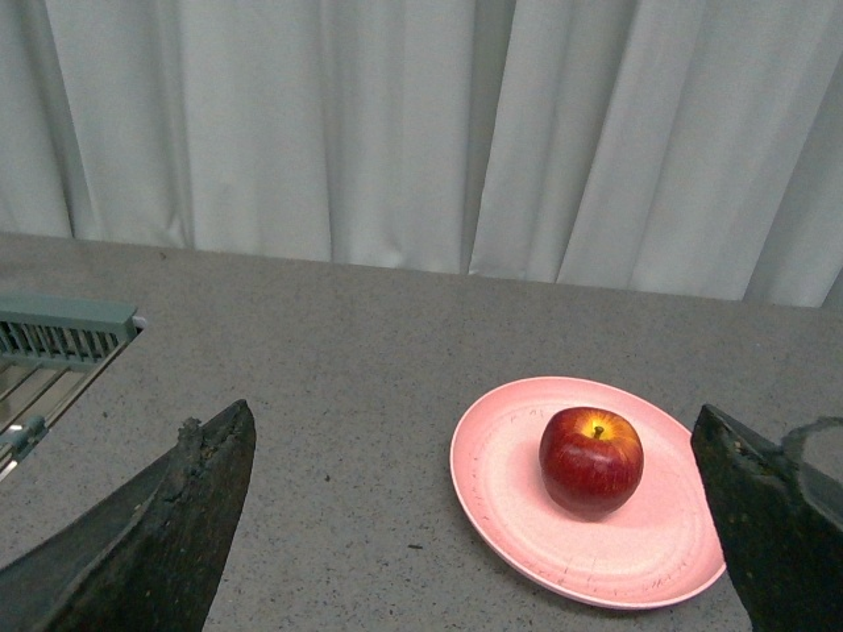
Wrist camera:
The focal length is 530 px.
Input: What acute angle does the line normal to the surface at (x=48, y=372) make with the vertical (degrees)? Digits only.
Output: 2
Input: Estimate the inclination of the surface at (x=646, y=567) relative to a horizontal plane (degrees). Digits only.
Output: 2
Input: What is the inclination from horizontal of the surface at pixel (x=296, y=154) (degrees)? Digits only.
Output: 88
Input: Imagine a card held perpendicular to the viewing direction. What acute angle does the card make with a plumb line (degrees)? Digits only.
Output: 32
